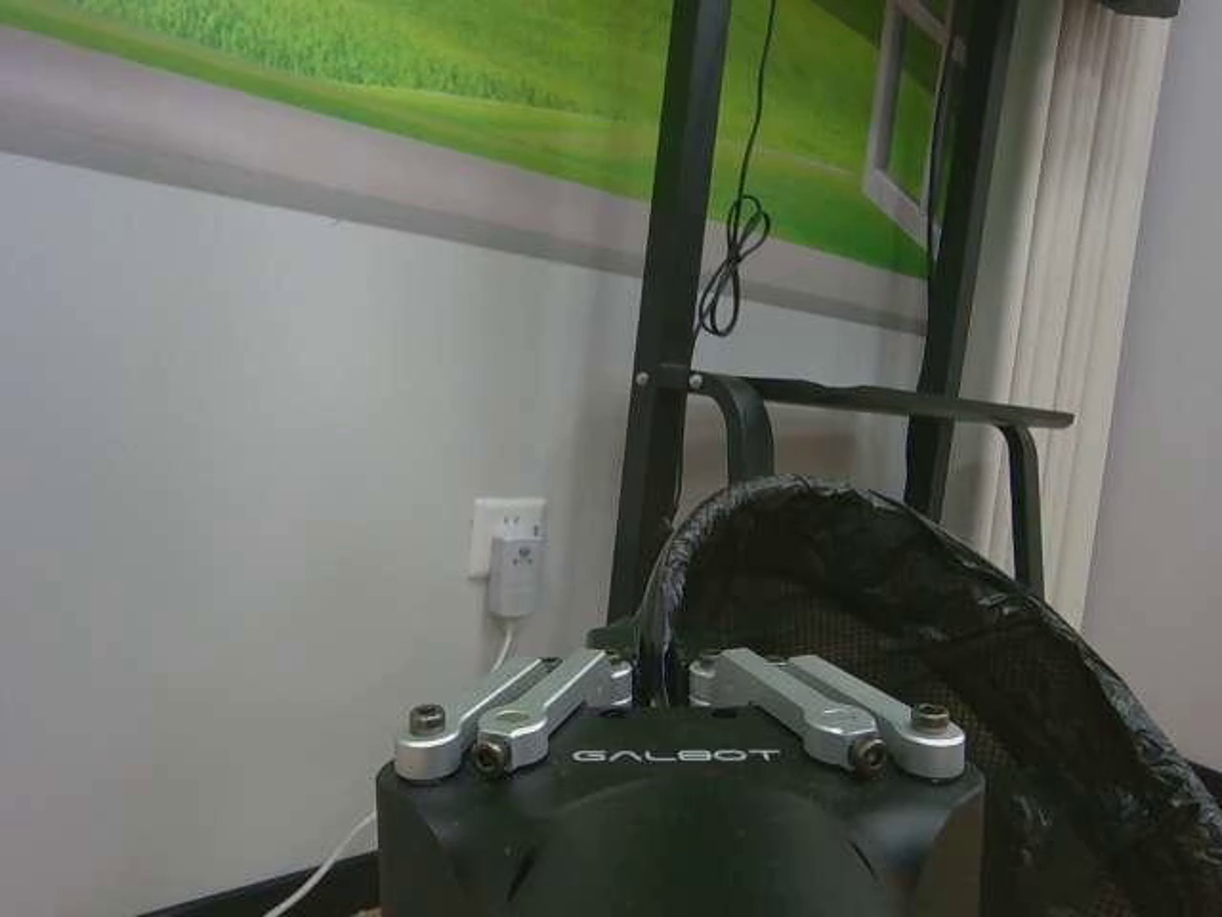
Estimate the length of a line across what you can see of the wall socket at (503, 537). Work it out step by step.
True size: about 8.1 cm
Edge pixels: (472, 537), (545, 537)
Size in pixels = 545 - 472 = 73 px
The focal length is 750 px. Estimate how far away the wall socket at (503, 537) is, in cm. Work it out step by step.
Depth = focal length * true size / size in pixels = 750 * 8.1 / 73 = 83.2 cm
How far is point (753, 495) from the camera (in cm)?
26.9
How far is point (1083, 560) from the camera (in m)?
1.281
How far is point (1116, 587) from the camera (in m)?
1.304
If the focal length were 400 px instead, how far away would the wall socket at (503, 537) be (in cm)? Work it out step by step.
Depth = focal length * true size / size in pixels = 400 * 8.1 / 73 = 44.4 cm
